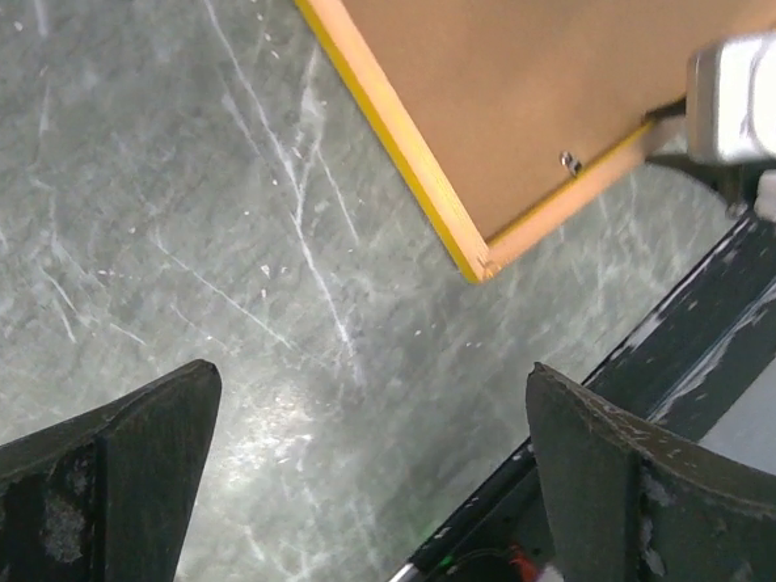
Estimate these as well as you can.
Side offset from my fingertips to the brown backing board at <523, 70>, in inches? It comes to 3.2 inches to the right.
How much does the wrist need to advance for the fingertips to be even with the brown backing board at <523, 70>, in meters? 0.242 meters more.
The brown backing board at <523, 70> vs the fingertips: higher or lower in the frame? The brown backing board at <523, 70> is higher in the frame.
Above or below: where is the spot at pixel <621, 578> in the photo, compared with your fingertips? In the photo, the spot at pixel <621, 578> is below the fingertips.
